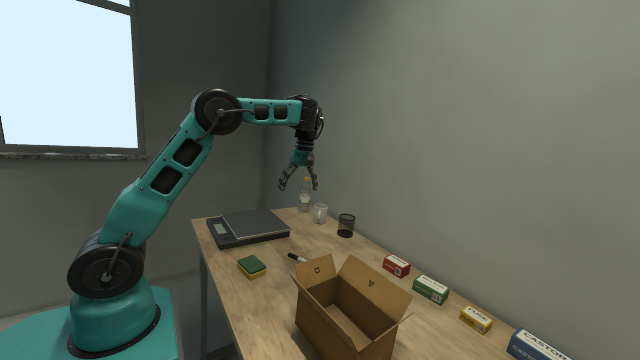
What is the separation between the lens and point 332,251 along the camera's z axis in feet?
3.382

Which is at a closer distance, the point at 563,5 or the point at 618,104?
the point at 618,104

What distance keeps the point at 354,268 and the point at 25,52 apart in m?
2.106

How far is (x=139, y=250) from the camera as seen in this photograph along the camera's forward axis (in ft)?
1.656

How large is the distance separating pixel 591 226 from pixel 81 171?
7.907ft

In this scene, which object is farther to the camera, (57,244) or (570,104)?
(57,244)

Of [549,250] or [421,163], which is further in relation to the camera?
[421,163]

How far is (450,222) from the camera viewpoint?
0.857m

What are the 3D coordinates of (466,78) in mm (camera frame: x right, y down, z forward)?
(492, -341, 796)

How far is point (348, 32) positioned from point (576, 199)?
1.163m

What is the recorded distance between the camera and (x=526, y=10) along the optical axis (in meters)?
0.665

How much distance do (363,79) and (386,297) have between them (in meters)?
0.985

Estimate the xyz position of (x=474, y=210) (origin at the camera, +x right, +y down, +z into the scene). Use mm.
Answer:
(516, 102, 792)

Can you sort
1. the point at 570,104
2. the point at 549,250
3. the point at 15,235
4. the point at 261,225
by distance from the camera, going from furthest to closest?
1. the point at 15,235
2. the point at 261,225
3. the point at 549,250
4. the point at 570,104

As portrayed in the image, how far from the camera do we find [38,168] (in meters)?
1.421

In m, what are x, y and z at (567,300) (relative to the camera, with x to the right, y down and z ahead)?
(0.648, 0.316, 0.621)

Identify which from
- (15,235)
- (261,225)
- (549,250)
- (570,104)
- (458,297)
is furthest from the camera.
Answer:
(15,235)

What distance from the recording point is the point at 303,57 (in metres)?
1.612

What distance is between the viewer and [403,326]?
672mm

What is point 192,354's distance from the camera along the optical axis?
4.620ft

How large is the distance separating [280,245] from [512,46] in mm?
1053

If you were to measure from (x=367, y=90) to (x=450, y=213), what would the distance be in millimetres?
677

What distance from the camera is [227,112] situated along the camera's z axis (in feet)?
1.655
